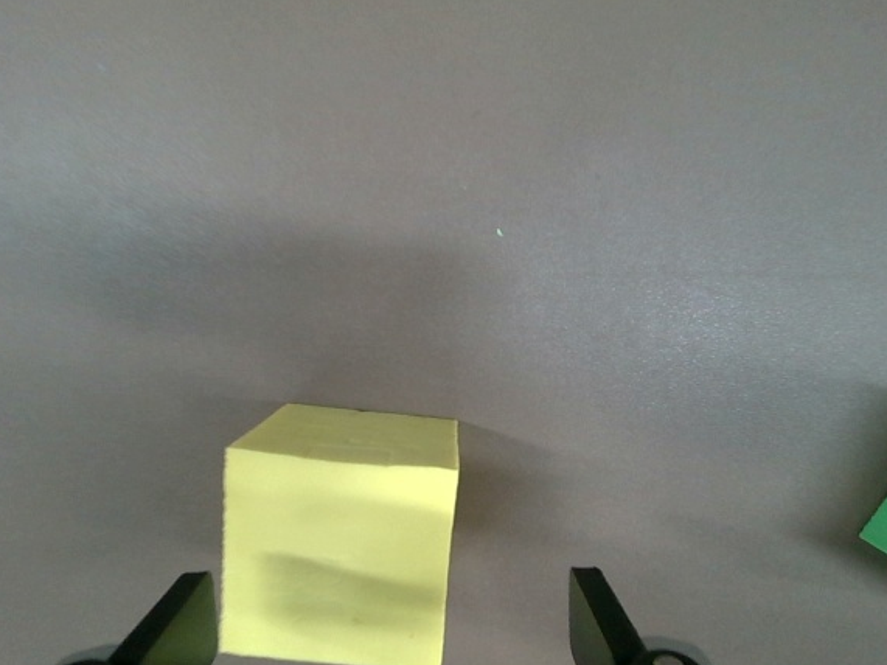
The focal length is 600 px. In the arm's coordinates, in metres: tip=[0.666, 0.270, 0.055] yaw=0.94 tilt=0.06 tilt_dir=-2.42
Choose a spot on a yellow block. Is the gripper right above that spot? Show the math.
Yellow block: pixel (340, 497)
Spot straight below the gripper: (393, 580)
Gap right in the image ≈ -0.013 m
Gap up in the image ≈ 0.024 m
Image right, in the arm's axes = (cos(yaw), sin(yaw)) = (cos(0.94), sin(0.94)) = (0.590, 0.808)
Image up, in the arm's axes = (-sin(yaw), cos(yaw)) = (-0.808, 0.590)
Move = gap right × image right + gap up × image up = -0.013 × (0.590, 0.808) + 0.024 × (-0.808, 0.590) = (-0.027, 0.004) m
Target = tip + move = (0.666, 0.270) + (-0.027, 0.004) = (0.639, 0.274) m
Length of the move = √((-0.027)² + 0.004²) = 0.027 m
Lined up (within 0.02 m)? 0.027 ≥ 0.02, so no
